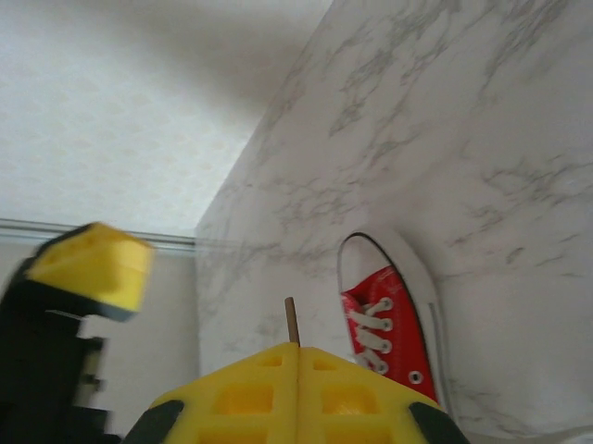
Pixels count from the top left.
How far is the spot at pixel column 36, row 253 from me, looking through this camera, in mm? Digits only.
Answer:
197
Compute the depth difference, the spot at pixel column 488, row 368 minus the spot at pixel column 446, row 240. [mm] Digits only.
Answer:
-40
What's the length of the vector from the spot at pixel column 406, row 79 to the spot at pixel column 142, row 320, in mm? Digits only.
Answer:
755
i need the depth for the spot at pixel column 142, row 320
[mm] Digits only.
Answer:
827
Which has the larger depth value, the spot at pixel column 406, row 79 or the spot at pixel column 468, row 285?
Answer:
spot at pixel column 406, row 79
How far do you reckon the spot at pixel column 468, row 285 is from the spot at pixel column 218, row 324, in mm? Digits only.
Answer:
536
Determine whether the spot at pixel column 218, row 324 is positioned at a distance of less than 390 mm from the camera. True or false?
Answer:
False.
